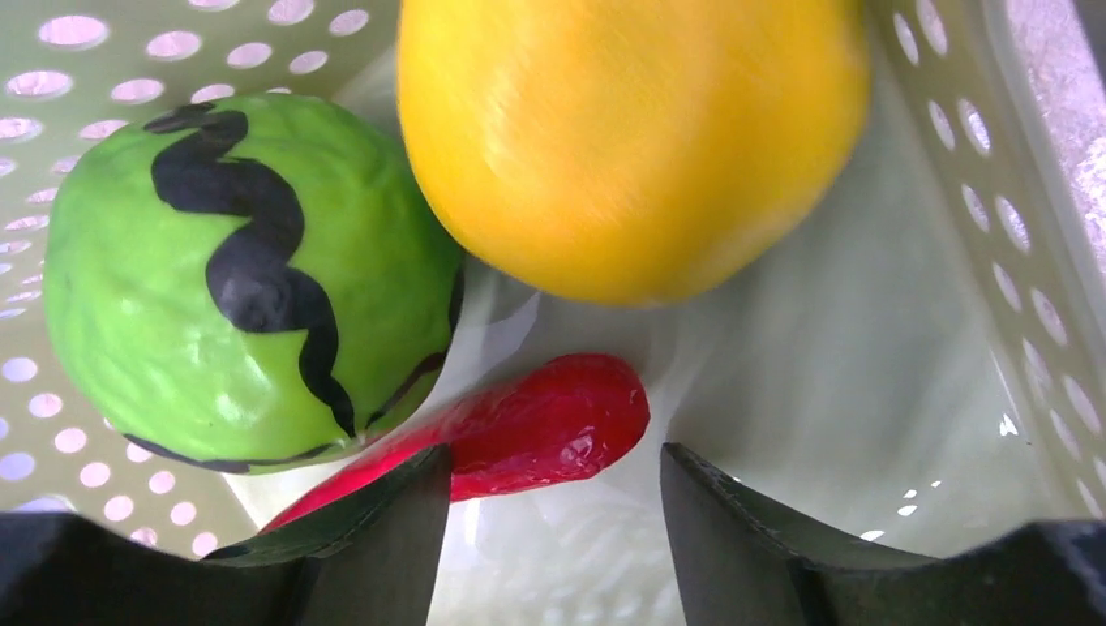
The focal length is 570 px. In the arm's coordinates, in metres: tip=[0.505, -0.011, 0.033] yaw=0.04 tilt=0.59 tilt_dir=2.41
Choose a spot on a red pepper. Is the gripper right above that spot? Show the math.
Red pepper: at (543, 429)
Spot straight below the gripper: (554, 459)
Gap right in the picture ≈ 0.003 m
Gap up in the picture ≈ 0.016 m
Picture right, in the arm's axes = (cos(yaw), sin(yaw)) = (cos(0.04), sin(0.04)) = (0.999, 0.040)
Picture up, in the arm's axes = (-sin(yaw), cos(yaw)) = (-0.040, 0.999)
Move = gap right · picture right + gap up · picture up = 0.003 · (0.999, 0.040) + 0.016 · (-0.040, 0.999) = (0.002, 0.016) m
Target = tip + move = (0.505, -0.011) + (0.002, 0.016) = (0.507, 0.005) m
Length of the move = √(0.002² + 0.016²) = 0.016 m
Lined up (within 0.02 m)? 0.016 < 0.02, so yes
